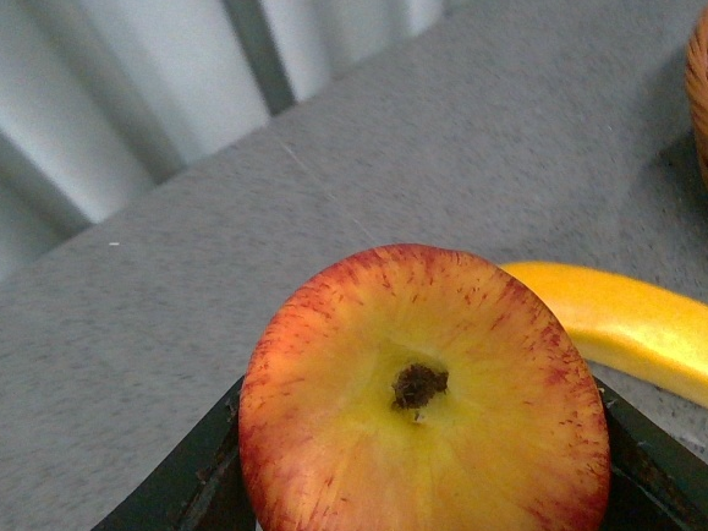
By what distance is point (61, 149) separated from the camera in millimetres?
310

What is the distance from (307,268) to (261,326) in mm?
44

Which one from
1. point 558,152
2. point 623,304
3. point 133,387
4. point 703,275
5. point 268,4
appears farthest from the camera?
point 268,4

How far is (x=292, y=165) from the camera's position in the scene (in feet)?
1.126

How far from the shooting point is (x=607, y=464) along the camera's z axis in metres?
0.071

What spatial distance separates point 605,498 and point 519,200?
0.782ft

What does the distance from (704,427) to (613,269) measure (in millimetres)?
84

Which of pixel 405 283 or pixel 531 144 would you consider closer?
pixel 405 283

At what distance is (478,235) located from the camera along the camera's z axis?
0.915 feet

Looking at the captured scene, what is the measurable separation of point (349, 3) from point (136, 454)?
0.348 m

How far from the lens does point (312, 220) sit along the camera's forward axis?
1.019 ft

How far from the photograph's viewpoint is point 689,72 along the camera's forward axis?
0.235m

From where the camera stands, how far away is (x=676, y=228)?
0.845ft

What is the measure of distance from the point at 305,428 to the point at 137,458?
21.2cm

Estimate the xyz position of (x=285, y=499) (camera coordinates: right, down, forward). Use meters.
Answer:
(-0.010, 0.033, 0.068)

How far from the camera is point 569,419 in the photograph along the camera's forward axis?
7.0 cm

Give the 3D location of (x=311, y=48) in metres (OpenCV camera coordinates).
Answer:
(-0.032, -0.162, 0.370)

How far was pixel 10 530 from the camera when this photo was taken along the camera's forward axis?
233 millimetres

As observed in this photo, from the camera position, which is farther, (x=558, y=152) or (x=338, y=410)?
(x=558, y=152)

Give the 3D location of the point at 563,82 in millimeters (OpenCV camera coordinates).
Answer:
(146, -127, 339)

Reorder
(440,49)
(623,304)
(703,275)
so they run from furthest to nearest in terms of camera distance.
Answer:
(440,49) → (703,275) → (623,304)

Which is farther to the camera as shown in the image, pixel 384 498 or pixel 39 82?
pixel 39 82
